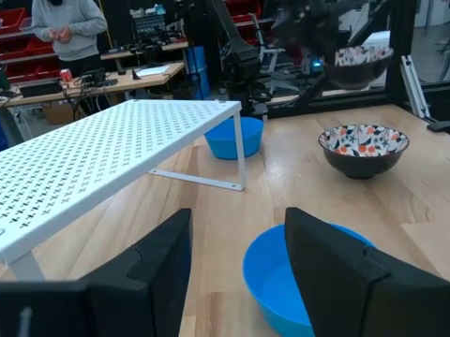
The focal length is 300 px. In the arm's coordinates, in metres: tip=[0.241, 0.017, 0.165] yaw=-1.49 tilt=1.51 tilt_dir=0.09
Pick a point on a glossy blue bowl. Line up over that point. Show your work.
Glossy blue bowl: at (270, 281)
Going straight down, the gripper lands: below the picture
Gap right in the picture ~ 0.022 m
Gap up in the picture ~ 0.136 m
Picture right, in the arm's axes = (cos(yaw), sin(yaw)) = (cos(-1.49), sin(-1.49)) = (0.081, -0.997)
Picture up, in the arm's axes = (-sin(yaw), cos(yaw)) = (0.997, 0.081)
Move = gap right * picture right + gap up * picture up = 0.022 * (0.081, -0.997) + 0.136 * (0.997, 0.081) = (0.137, -0.011) m
New position = tip + move = (0.241, 0.017) + (0.137, -0.011) = (0.378, 0.006) m
Distance to move = sqrt(0.137**2 + (-0.011)**2) = 0.137 m
Lined up before the move (within 0.02 m)? 0.137 >= 0.02, so no
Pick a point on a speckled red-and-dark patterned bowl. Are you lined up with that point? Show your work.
Speckled red-and-dark patterned bowl: at (364, 146)
Going straight down, the gripper lands: below the picture
Gap right in the picture ~ 0.211 m
Gap up in the picture ~ 0.361 m
Picture right, in the arm's axes = (cos(yaw), sin(yaw)) = (cos(-1.49), sin(-1.49)) = (0.081, -0.997)
Picture up, in the arm's axes = (-sin(yaw), cos(yaw)) = (0.997, 0.081)
Move = gap right * picture right + gap up * picture up = 0.211 * (0.081, -0.997) + 0.361 * (0.997, 0.081) = (0.377, -0.181) m
New position = tip + move = (0.241, 0.017) + (0.377, -0.181) = (0.618, -0.164) m
Distance to move = sqrt(0.377**2 + (-0.181)**2) = 0.418 m
Lined up (within 0.02 m)? 0.418 >= 0.02, so no
